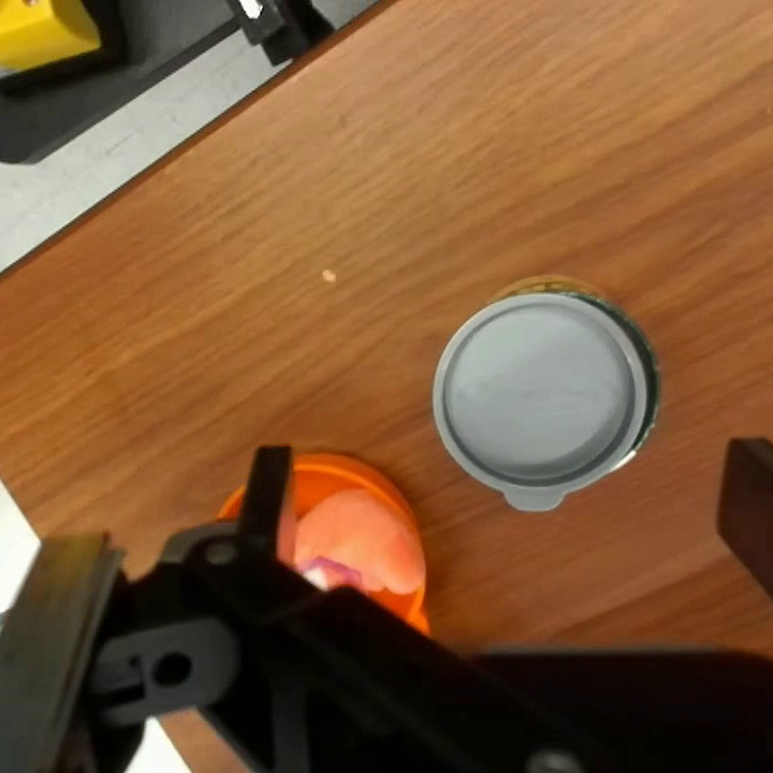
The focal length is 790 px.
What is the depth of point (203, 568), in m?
0.110
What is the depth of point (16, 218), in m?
1.158
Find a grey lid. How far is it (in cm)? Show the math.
Location: (539, 384)
Endpoints: (450, 452), (629, 337)
Size in the image = sqrt((629 - 450)^2 + (452 - 337)^2) = 213 px
Physical size ≈ 6.7 cm
Depth = focal length * physical size / size in the image = 790 * 6.7 / 213 = 24.8 cm
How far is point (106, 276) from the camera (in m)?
0.336
